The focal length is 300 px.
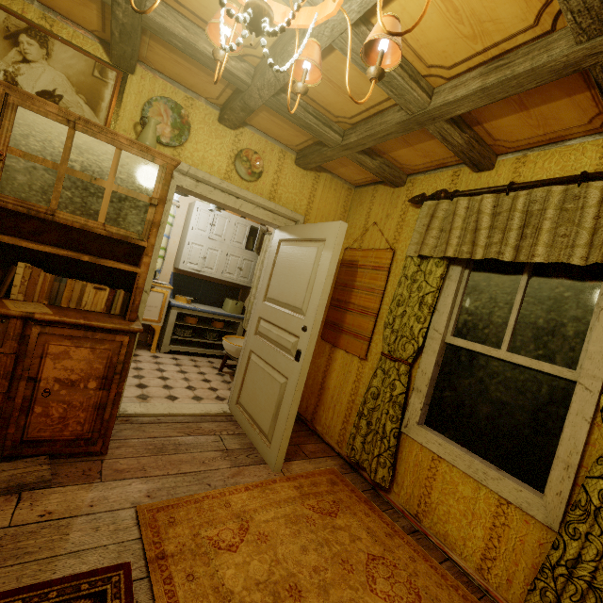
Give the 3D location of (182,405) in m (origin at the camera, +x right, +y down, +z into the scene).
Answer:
(-1.25, 1.09, 3.16)

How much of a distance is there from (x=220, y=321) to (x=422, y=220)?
156 inches

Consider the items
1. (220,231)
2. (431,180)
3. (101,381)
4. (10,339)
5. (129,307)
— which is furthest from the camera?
(220,231)

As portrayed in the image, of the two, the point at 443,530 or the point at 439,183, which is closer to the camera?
the point at 443,530

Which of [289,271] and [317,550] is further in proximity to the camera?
[289,271]

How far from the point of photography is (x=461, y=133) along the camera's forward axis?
2.07 metres

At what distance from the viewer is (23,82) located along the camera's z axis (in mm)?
2051

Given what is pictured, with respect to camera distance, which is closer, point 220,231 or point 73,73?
point 73,73

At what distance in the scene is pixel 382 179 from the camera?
3.05 m

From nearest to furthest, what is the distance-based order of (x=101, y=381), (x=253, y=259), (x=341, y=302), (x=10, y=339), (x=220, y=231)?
1. (x=10, y=339)
2. (x=101, y=381)
3. (x=341, y=302)
4. (x=220, y=231)
5. (x=253, y=259)

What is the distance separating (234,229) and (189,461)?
12.3ft

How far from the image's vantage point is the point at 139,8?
169cm

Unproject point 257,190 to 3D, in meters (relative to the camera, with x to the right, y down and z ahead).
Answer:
(-0.44, -1.12, 3.06)

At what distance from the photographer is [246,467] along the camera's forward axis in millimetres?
2459

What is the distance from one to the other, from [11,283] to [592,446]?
12.0ft

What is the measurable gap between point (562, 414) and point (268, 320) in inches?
90.2

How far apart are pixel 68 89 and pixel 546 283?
3606 millimetres

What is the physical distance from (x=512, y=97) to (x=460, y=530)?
2.77 m

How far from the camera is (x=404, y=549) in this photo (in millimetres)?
2016

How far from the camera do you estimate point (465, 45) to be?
153cm

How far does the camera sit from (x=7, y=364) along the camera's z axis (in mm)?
1791

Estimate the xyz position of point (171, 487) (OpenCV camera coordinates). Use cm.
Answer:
(-88, 125, 203)

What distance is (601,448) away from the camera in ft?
5.20
